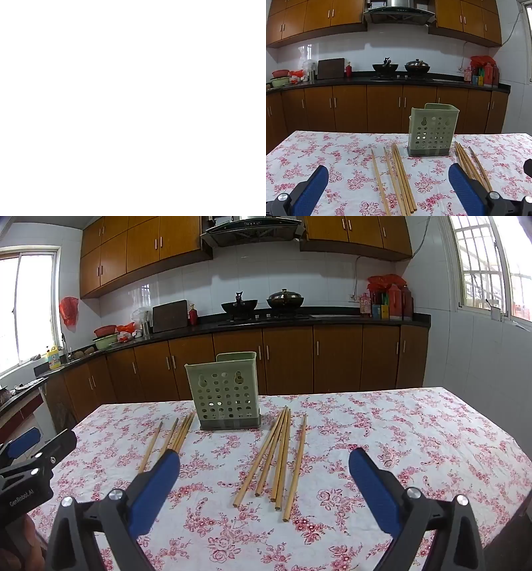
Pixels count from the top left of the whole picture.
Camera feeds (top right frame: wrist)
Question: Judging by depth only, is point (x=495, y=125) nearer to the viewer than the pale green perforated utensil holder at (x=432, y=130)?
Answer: nope

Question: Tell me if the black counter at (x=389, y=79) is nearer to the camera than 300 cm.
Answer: yep

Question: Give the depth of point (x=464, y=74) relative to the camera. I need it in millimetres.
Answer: 2060 mm

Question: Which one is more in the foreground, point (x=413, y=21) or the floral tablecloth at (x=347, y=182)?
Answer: the floral tablecloth at (x=347, y=182)

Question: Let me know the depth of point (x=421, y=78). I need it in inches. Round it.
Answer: 68 in

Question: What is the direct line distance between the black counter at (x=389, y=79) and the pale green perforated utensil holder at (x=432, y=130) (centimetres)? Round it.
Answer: 123 cm

